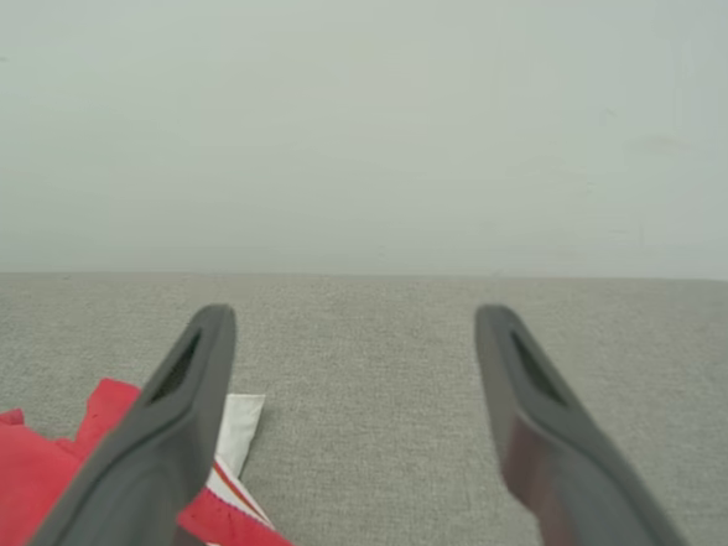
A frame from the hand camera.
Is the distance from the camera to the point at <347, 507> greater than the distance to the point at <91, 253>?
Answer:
Nope.
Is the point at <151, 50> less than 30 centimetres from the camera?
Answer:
Nope.
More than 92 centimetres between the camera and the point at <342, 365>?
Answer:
Nope.
